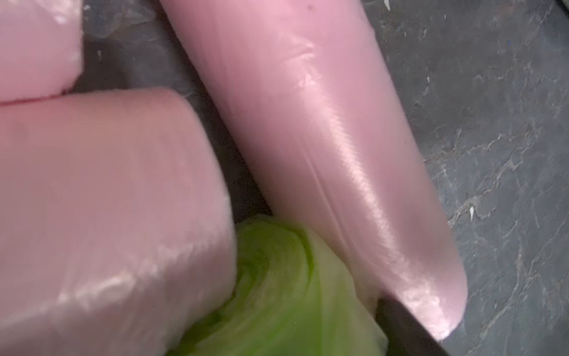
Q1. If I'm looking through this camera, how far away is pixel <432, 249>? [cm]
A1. 10.2

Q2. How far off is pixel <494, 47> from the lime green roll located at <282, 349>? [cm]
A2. 24.3

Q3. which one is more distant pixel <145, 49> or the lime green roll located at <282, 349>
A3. pixel <145, 49>

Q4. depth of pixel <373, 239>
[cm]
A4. 9.2

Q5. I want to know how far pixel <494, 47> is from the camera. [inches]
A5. 9.2

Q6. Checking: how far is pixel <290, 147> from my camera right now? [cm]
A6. 8.4

